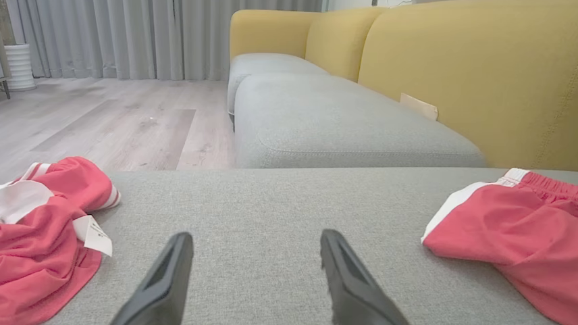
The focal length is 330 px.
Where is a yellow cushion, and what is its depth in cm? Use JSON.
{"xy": [547, 71], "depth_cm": 66.1}
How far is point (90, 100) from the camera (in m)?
2.607
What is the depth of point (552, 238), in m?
0.258
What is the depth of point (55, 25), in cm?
331.8
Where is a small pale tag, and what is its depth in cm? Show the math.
Pixel: (88, 230)
Opposite edges: (78, 218), (107, 256)
Apparent size = √((107 - 78)² + (256 - 218)²) = 48 px
Physical size ≈ 4.3 cm
Depth = focal length × physical size / apparent size = 330 × 4.3 / 48 = 29.6 cm
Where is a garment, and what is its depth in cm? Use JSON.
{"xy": [527, 222], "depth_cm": 27.4}
